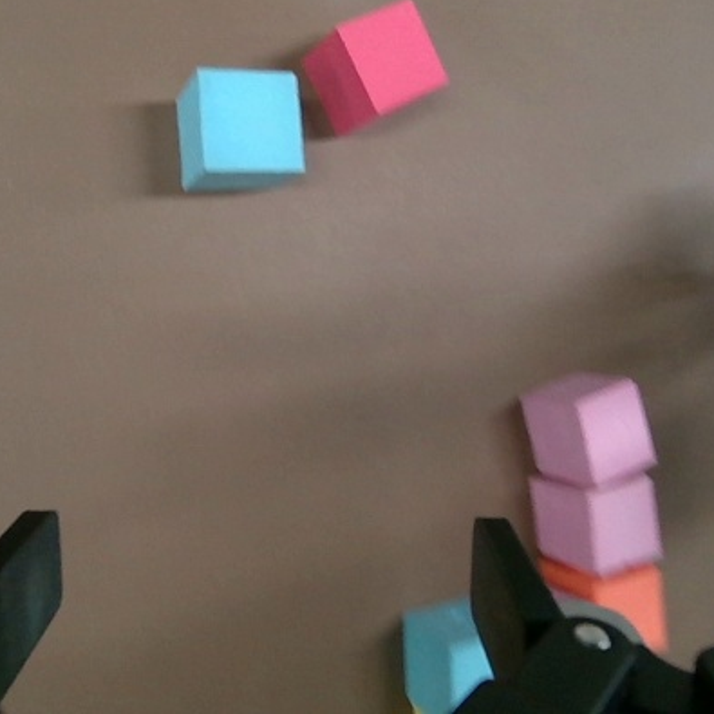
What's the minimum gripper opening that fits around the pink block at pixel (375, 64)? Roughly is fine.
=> Somewhere near 81 millimetres.
